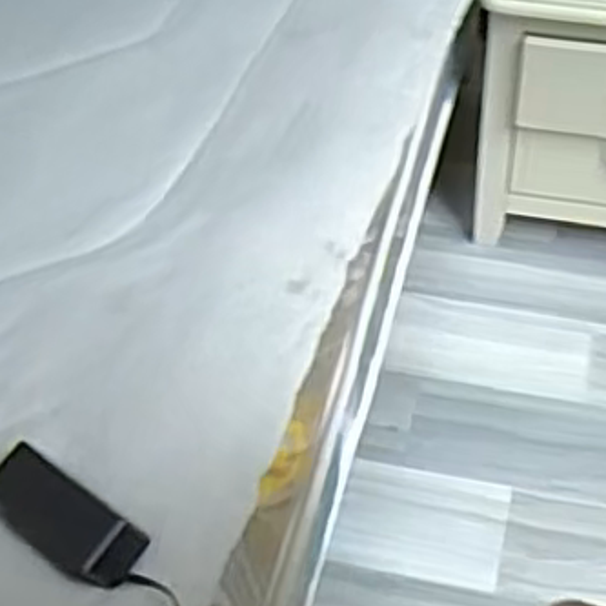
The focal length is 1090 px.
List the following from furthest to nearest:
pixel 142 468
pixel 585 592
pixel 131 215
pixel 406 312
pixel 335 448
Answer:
1. pixel 406 312
2. pixel 585 592
3. pixel 131 215
4. pixel 335 448
5. pixel 142 468

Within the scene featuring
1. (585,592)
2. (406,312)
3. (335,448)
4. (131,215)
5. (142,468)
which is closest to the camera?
(142,468)

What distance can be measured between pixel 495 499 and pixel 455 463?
72 mm

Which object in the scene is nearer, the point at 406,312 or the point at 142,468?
the point at 142,468

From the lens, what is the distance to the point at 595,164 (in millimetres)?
1499

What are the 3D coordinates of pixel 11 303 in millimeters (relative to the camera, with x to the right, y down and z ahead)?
(-270, -1, 1042)

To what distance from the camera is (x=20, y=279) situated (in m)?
1.055

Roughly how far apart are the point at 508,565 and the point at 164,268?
1.972 feet

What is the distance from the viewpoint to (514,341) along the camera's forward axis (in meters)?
1.572

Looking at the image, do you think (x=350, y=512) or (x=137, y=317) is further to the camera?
(x=350, y=512)

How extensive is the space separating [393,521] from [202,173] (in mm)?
542

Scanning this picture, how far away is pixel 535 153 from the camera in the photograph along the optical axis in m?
1.504

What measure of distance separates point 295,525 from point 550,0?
75.6cm

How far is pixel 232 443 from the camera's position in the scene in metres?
0.932

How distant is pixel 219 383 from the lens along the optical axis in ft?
3.165

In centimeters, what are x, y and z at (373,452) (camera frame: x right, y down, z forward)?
(9.5, 19.8, 144.8)

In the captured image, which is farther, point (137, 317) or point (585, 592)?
point (585, 592)

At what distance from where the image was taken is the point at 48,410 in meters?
0.958

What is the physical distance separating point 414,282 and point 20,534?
87.6cm

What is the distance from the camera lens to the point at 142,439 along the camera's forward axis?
93.1cm

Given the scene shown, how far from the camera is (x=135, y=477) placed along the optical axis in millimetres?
902

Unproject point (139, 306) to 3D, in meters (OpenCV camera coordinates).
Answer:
(-0.149, 0.003, 1.016)

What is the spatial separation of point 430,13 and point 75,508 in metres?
0.725
